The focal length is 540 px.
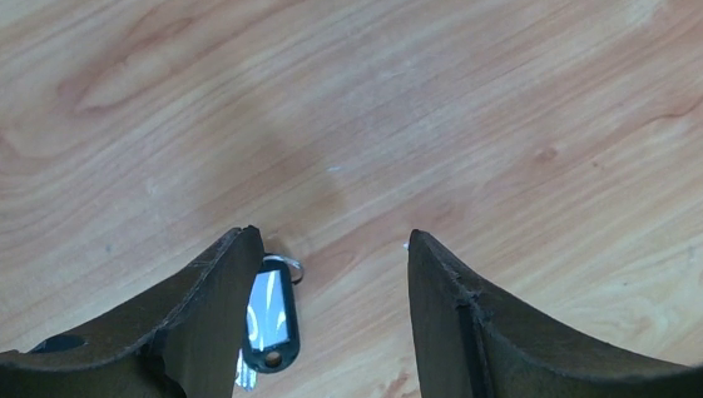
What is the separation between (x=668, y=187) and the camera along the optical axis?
0.222 metres

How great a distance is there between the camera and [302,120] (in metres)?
0.188

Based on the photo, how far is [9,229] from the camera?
17.8 centimetres

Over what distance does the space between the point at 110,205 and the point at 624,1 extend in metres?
0.199

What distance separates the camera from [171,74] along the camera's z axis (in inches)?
6.94

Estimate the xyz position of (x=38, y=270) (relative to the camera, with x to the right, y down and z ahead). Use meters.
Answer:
(-0.108, 0.025, 0.183)

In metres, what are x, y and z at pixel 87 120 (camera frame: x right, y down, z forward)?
(-0.088, -0.026, 0.175)

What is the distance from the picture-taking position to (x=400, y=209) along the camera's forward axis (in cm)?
20.3

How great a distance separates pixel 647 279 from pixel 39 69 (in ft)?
0.802

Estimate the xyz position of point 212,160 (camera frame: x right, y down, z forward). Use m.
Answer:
(-0.048, -0.013, 0.186)

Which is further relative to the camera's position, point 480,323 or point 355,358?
point 355,358

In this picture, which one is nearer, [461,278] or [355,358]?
[461,278]

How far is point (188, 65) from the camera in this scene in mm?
177

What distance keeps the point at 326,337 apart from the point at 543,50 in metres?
0.134

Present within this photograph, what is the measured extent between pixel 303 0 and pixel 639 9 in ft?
0.413

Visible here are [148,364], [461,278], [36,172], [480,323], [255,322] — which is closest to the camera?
[148,364]

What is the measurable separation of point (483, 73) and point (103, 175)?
0.138m

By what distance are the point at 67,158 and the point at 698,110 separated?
0.778ft

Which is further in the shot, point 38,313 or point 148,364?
point 38,313

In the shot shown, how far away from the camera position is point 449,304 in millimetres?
99

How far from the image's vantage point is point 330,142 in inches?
7.55

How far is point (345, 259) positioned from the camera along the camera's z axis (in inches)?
8.01

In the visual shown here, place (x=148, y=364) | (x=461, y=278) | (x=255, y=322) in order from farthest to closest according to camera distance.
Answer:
(x=255, y=322), (x=461, y=278), (x=148, y=364)
